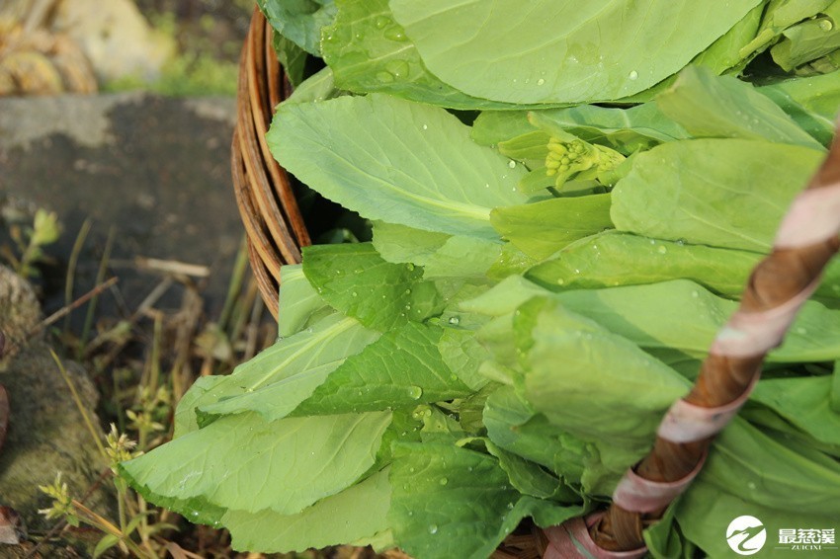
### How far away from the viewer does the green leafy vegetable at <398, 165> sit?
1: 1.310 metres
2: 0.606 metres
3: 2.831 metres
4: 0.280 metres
2: 0.606 metres

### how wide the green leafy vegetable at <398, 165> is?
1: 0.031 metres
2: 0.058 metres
2: 0.058 metres

